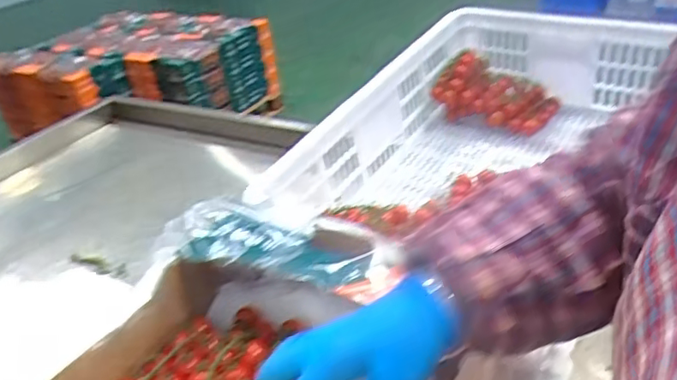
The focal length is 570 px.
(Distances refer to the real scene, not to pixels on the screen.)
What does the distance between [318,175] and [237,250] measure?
12.22 inches

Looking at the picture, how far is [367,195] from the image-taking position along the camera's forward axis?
908 millimetres

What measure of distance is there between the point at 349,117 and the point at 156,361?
0.454m

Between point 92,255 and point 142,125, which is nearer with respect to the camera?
point 92,255

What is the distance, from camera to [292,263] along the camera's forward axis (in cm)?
50.7

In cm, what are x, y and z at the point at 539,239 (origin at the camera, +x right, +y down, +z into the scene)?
(13.0, 3.2, 37.0)

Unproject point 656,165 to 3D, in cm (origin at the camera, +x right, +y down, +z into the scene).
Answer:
(16.2, -1.2, 29.1)

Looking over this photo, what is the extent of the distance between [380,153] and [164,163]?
0.442 m

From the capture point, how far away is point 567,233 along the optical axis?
37.1 centimetres

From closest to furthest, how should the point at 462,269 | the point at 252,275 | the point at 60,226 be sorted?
the point at 462,269 < the point at 252,275 < the point at 60,226

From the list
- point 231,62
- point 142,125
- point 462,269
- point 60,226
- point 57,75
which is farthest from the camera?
point 231,62

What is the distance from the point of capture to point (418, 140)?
1.002m

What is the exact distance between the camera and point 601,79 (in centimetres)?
93.9

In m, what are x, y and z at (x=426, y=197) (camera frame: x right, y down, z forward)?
(0.138, 0.011, 0.897)

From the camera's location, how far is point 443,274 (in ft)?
1.132

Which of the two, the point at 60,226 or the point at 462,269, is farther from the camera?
the point at 60,226

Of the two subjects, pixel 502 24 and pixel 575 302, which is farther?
pixel 502 24

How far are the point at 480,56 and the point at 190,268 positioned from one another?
68.1cm

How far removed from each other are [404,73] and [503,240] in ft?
1.974

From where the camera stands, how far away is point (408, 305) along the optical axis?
35.1 cm

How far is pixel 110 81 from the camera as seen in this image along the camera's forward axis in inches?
98.27

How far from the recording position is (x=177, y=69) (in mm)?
2589

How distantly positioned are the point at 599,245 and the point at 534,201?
4.9cm
